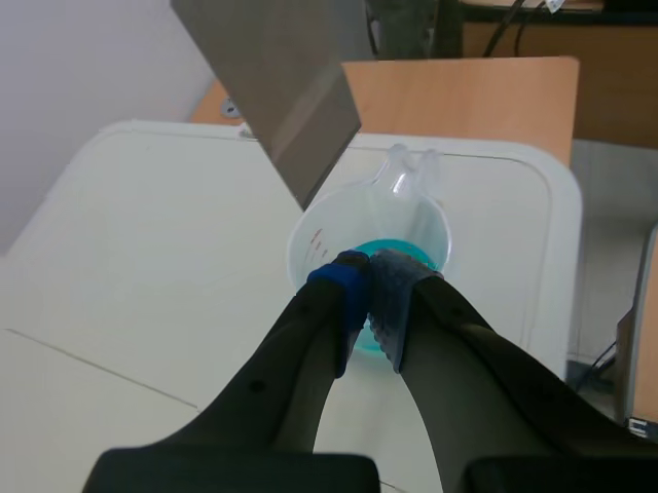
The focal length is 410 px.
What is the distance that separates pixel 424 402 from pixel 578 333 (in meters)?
1.017

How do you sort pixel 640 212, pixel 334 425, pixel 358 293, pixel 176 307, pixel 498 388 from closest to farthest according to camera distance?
pixel 498 388
pixel 358 293
pixel 334 425
pixel 176 307
pixel 640 212

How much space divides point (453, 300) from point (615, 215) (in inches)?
46.46

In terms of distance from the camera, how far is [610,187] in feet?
3.522

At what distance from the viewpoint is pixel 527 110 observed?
588 millimetres

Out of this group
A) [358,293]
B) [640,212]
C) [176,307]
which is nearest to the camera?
[358,293]

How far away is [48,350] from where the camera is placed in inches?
14.78

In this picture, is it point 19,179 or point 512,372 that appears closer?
point 512,372

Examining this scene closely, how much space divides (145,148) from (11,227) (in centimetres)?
26.1

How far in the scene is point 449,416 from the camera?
0.286 ft

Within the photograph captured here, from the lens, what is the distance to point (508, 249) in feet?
0.969

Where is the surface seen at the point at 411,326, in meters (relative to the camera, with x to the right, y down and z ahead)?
(0.021, 0.019, 0.105)

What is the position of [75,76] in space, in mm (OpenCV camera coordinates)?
(-394, -273, 614)

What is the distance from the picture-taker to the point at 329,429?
10.69 inches

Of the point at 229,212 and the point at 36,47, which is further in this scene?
the point at 36,47

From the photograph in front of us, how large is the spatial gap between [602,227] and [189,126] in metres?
1.035

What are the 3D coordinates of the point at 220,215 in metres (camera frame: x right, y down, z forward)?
(-0.109, -0.038, 0.395)

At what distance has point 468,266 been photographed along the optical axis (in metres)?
0.299

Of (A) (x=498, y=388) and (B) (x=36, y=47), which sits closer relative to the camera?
(A) (x=498, y=388)

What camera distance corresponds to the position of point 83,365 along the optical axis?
1.168 ft

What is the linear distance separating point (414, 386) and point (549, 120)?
0.587 meters

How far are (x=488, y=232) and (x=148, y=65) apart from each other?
68.3cm

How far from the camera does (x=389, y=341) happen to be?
120mm
